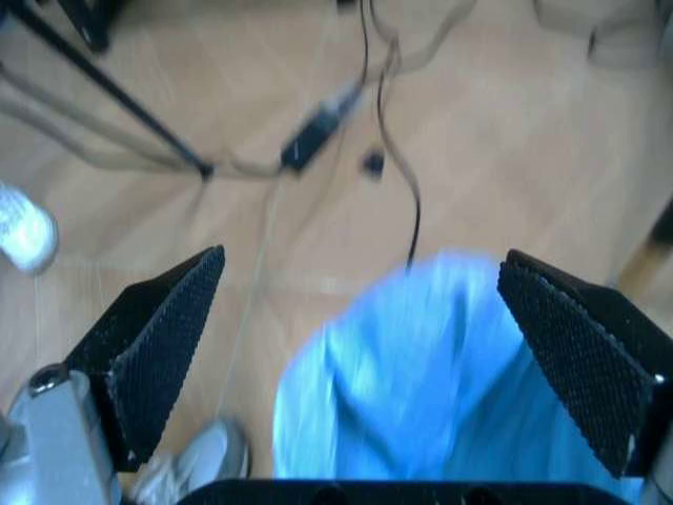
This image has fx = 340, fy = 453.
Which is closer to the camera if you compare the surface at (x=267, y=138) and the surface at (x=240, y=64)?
the surface at (x=267, y=138)
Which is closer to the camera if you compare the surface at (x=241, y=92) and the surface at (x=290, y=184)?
the surface at (x=290, y=184)
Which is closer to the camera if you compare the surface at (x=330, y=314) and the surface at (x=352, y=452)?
the surface at (x=352, y=452)
